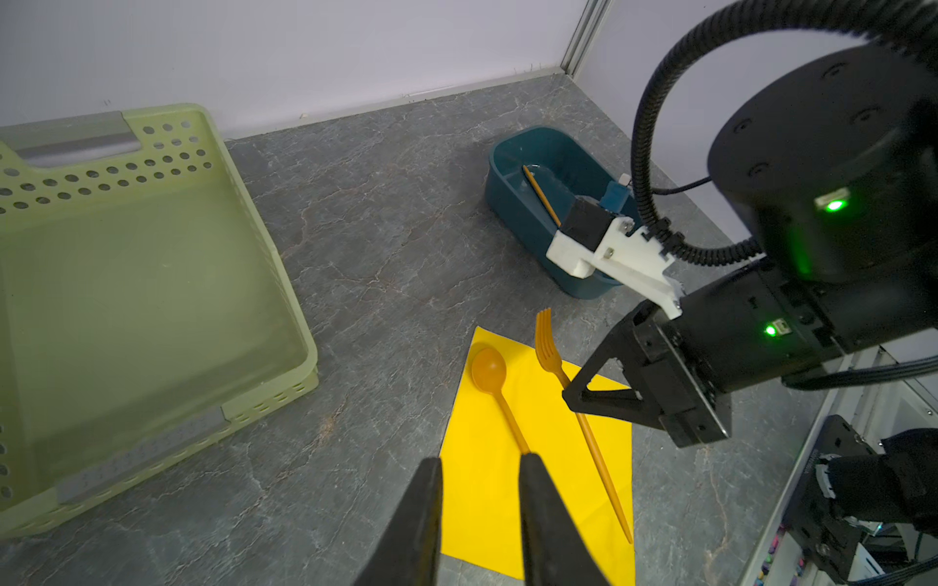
Query: Of the yellow paper napkin seen at column 482, row 507 and the dark blue tub seen at column 512, row 213, which is nearer to your fingertips? Return JSON.
Result: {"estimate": "yellow paper napkin"}
Query: What's the end-effector-frame vertical offset between the gripper's line and the pale green perforated basket seen at column 213, row 139 in centimetres? Return JSON. Positive means down.
Result: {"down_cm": -6.4}
Query: Before grasping the orange-brown spoon seen at column 490, row 370, should you move the gripper right? Return JSON.
Result: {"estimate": true}
Query: Measure the sideways offset of the pale green perforated basket seen at column 213, row 139 from the jaws. (in centimetres) Return JSON. Positive means right.
Result: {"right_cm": -25.7}
Query: Along the tool's pointing axis, how far past the tip is the pale green perforated basket seen at column 213, row 139 in centimetres? Return JSON.
Result: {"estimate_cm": 29.8}
Query: how much further forward from fingertips to the orange-brown spoon seen at column 490, row 370
(in centimetres) Return JSON.
Result: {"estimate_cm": 21.3}
